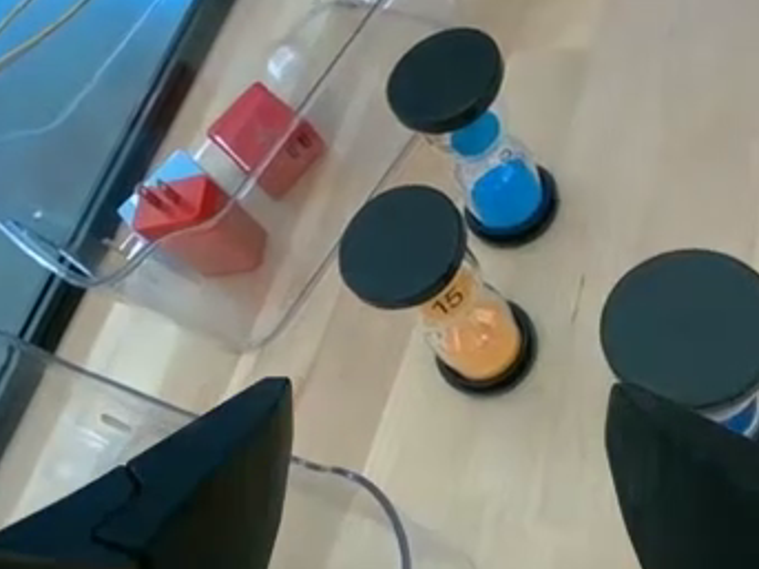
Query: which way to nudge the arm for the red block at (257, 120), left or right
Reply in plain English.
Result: left
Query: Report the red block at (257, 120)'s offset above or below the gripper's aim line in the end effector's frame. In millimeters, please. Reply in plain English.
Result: Target offset 3 mm up.
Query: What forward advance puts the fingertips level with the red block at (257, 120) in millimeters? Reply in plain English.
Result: Estimated 334 mm.
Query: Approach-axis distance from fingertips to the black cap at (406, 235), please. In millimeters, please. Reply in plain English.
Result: The black cap at (406, 235) is 142 mm ahead.
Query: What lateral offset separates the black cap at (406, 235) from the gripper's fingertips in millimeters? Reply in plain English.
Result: It's 2 mm to the left.
